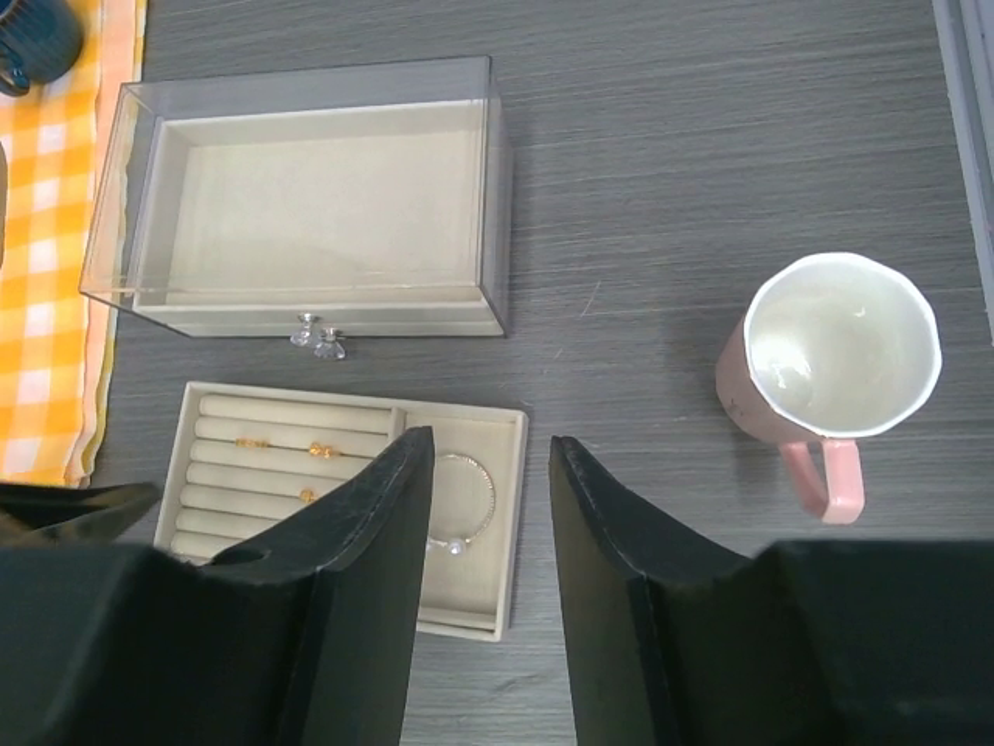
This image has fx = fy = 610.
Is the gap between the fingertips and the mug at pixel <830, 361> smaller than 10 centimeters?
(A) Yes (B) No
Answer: B
